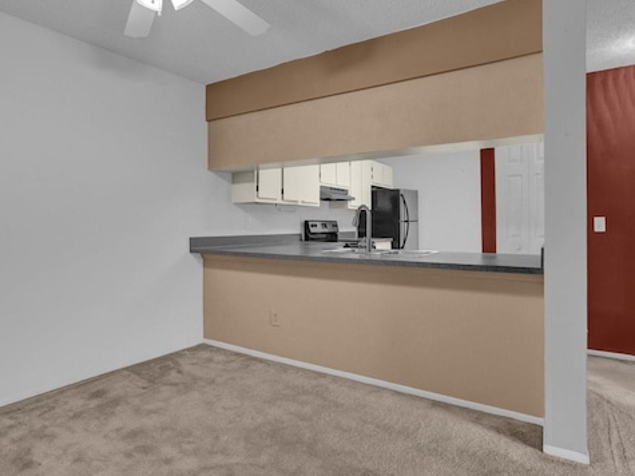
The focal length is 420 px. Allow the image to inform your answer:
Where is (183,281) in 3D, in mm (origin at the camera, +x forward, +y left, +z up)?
(3377, 1107, -356)

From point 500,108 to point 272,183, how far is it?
2.02 metres

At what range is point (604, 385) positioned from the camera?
277 centimetres

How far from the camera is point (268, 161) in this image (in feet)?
10.3

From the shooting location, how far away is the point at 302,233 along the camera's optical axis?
466 cm

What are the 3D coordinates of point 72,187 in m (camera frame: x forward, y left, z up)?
(2.59, 1.58, 0.33)

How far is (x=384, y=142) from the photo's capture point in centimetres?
261

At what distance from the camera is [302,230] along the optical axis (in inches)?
184

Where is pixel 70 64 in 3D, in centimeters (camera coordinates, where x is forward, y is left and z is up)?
(255, 159, 111)

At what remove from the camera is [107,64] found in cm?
276

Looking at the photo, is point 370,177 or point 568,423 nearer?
point 568,423

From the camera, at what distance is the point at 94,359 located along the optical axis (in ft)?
9.01

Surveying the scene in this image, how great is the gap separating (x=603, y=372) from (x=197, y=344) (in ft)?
9.96

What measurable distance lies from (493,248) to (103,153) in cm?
398

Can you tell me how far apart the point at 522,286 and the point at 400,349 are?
80 cm

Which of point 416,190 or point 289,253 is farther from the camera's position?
point 416,190

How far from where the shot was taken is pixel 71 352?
8.58 ft

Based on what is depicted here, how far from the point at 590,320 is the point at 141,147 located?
3702 millimetres

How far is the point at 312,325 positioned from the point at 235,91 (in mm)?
1940

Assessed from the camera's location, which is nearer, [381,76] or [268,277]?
[381,76]

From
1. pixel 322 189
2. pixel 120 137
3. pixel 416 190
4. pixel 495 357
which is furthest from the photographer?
pixel 416 190

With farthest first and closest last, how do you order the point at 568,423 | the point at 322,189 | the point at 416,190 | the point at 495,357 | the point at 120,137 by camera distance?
the point at 416,190
the point at 322,189
the point at 120,137
the point at 495,357
the point at 568,423

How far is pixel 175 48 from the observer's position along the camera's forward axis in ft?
9.04
